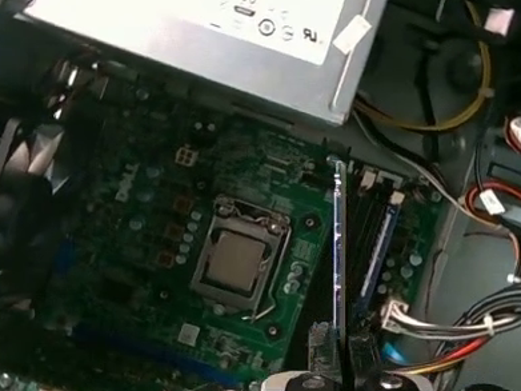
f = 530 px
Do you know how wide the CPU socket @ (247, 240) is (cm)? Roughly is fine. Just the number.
5
